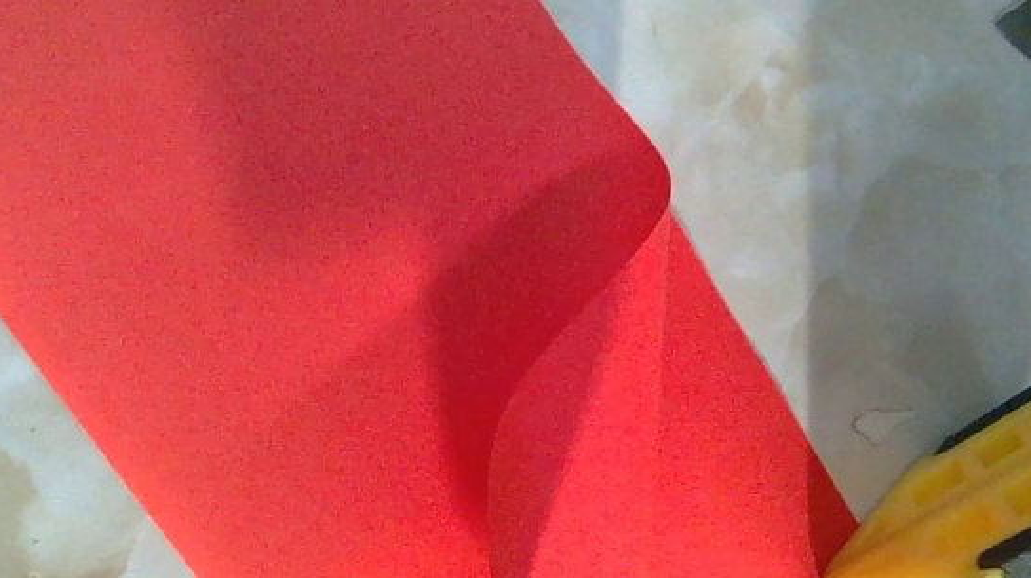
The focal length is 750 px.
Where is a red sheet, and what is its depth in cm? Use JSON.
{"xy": [272, 160], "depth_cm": 11.2}
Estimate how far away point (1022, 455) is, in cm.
12.1
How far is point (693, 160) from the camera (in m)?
0.137
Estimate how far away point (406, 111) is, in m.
0.119
